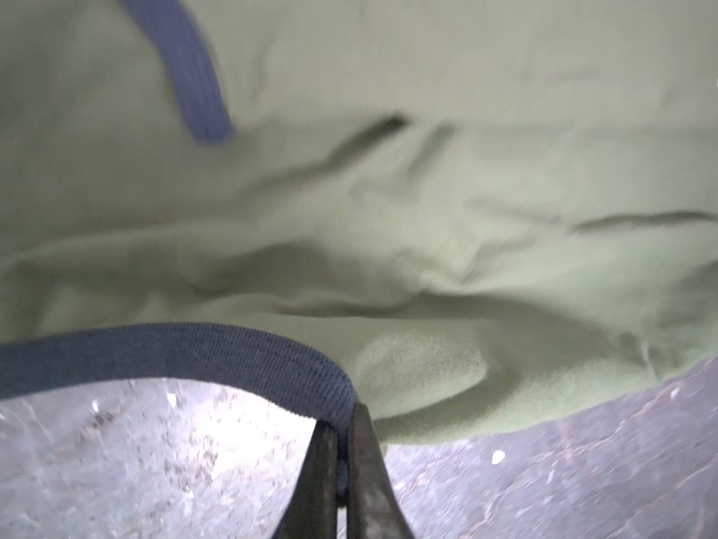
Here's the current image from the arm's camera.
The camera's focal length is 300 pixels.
Can you tell how far the spot at [580, 161] is from the camera?
(A) 44.8cm
(B) 11.1cm
(C) 28.2cm
(D) 17.7cm
=> (D)
Let me know whether the spot at [117, 502] is farther from the camera than 6.1cm.
(A) No
(B) Yes
=> (B)
What's the range from the camera to the spot at [655, 511]?
(A) 5.0cm
(B) 24.0cm
(C) 11.0cm
=> (B)
